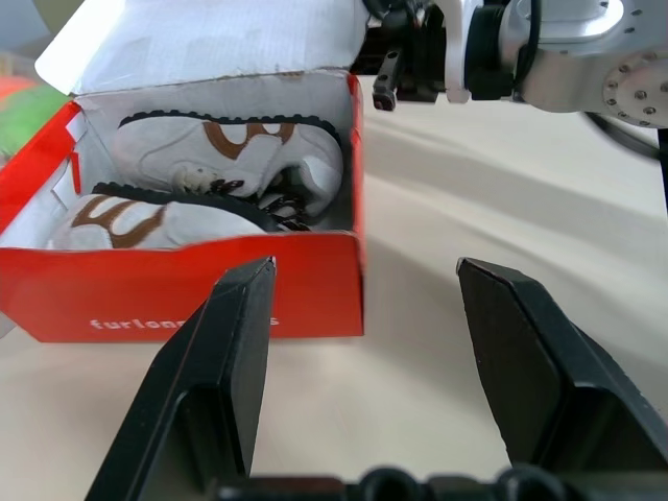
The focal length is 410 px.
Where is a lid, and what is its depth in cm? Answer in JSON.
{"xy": [117, 44], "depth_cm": 29.5}
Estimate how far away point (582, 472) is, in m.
0.066
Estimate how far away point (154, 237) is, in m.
0.218
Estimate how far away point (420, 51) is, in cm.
24.2
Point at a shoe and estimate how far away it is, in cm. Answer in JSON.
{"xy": [168, 151], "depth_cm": 26.9}
